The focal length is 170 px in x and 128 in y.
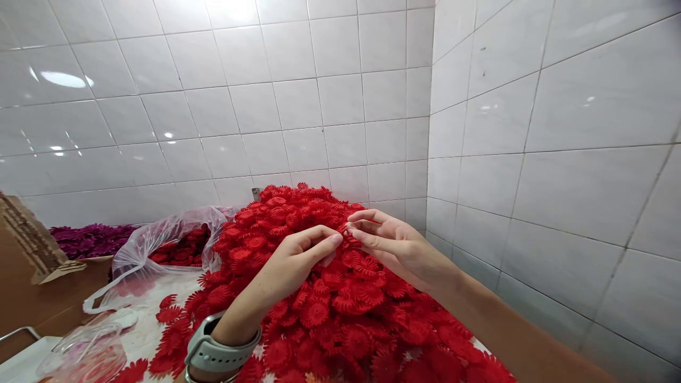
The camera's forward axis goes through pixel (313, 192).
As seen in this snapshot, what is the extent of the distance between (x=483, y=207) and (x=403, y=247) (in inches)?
20.15

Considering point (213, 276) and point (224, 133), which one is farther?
point (224, 133)

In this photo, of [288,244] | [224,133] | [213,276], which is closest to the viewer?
[288,244]

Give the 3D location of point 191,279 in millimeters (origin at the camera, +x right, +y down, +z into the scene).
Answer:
(-331, 313, 456)

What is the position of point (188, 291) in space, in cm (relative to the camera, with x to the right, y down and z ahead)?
(-30.8, 32.2, 41.2)

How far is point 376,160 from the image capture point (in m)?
0.640

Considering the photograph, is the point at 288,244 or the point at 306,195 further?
the point at 306,195

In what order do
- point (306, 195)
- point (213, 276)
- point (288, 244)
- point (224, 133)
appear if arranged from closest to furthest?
point (288, 244)
point (213, 276)
point (306, 195)
point (224, 133)

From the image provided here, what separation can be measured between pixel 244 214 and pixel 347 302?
0.311 meters

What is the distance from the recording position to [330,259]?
0.593 feet

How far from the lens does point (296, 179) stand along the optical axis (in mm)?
659

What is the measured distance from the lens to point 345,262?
1.061 feet

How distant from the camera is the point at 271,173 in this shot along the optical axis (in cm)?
65.2

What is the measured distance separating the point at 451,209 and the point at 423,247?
58.1 cm

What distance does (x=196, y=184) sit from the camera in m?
0.668

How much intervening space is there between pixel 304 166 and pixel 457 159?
1.634ft

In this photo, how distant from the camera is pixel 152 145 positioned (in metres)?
0.612

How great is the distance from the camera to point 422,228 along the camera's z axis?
76.9 centimetres

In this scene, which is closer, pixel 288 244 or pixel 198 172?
pixel 288 244

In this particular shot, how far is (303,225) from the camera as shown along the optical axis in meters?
0.374

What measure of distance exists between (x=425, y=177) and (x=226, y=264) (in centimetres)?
76.1

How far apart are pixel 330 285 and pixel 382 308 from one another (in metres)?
0.100

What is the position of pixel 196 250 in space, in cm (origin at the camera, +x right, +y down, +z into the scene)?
(-37.3, 24.5, 53.6)
